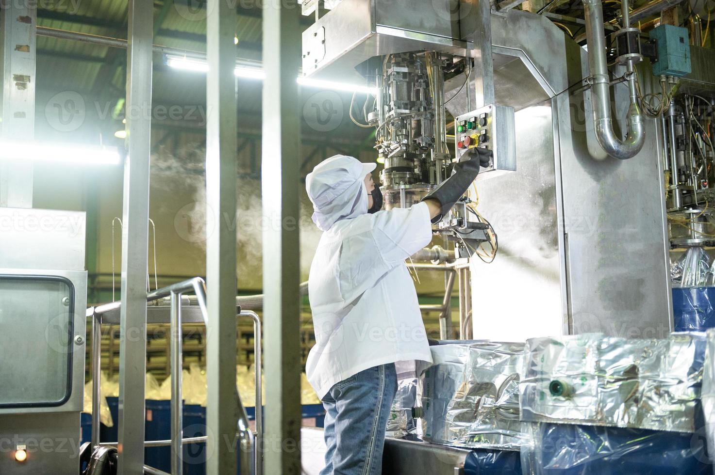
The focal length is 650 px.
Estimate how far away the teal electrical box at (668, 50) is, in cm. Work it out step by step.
Edge pixels: (669, 24), (669, 76)
True size: about 26.5 cm
Apparent size = 76 - 24 = 52 px
Depth = focal length * true size / apparent size = 650 * 26.5 / 52 = 331.2 cm
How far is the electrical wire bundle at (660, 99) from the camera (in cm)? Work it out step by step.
Edge pixels: (635, 72), (663, 114)
True size: about 26.1 cm
Apparent size = sqrt((663 - 635)^2 + (114 - 72)^2) = 50 px
Depth = focal length * true size / apparent size = 650 * 26.1 / 50 = 339.3 cm
